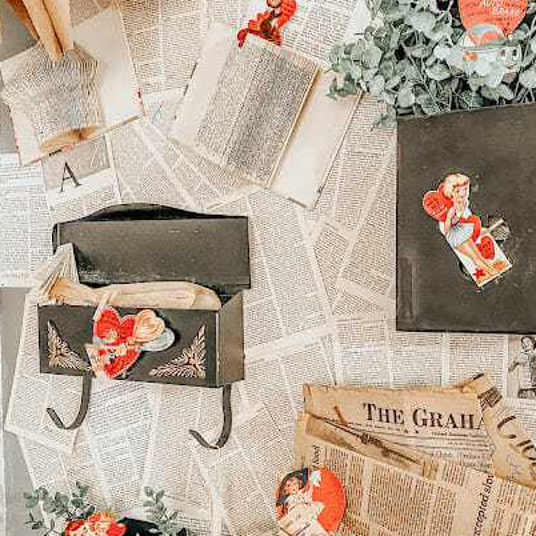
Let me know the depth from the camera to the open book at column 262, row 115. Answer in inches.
66.3
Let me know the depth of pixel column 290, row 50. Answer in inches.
65.6
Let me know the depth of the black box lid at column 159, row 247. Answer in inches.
69.8
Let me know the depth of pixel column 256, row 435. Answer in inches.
69.7
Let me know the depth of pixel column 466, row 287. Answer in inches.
59.5
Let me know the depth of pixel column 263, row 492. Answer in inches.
70.0
